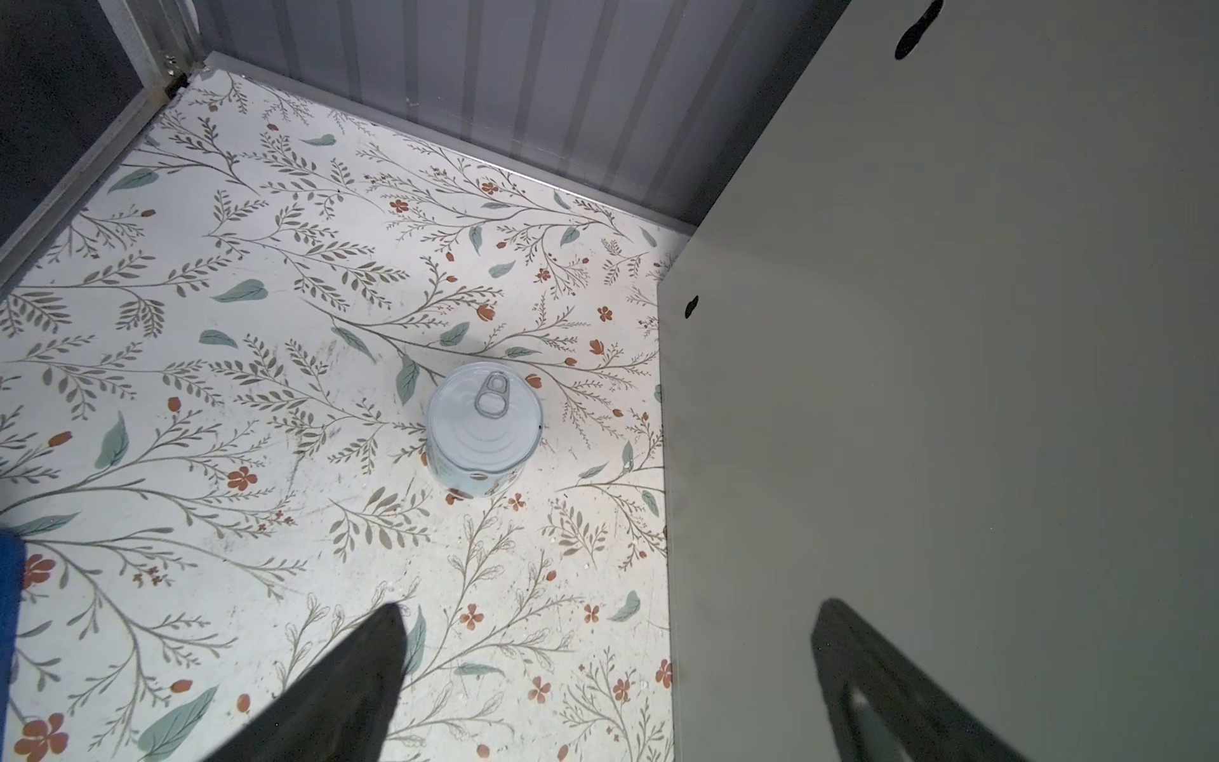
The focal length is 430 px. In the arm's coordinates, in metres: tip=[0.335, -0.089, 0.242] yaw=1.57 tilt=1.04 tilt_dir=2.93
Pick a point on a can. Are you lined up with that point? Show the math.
Can: at (484, 408)
Spot straight below the gripper: (487, 644)
Error right in the picture ~ -0.026 m
Error up in the picture ~ 0.125 m
Picture right, in the arm's axes = (cos(yaw), sin(yaw)) = (cos(1.57), sin(1.57)) = (0.001, 1.000)
Picture up, in the arm's axes = (-sin(yaw), cos(yaw)) = (-1.000, 0.001)
Move = error right * picture right + error up * picture up = -0.026 * (0.001, 1.000) + 0.125 * (-1.000, 0.001) = (-0.125, -0.026) m
New position = tip + move = (0.335, -0.089) + (-0.125, -0.026) = (0.210, -0.115) m
Length of the move = sqrt((-0.125)**2 + (-0.026)**2) = 0.128 m
Lined up (within 0.02 m)? 0.128 >= 0.02, so no
